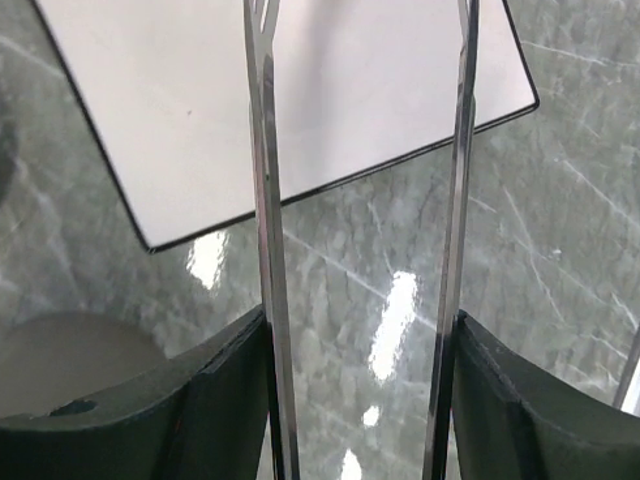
> Does the TCP fall short of the white plate at x=142, y=16 after 0.3 m along its heading?
No.
> Lateral offset direction of the white plate at x=142, y=16 relative to the TCP: left or right?
Left.
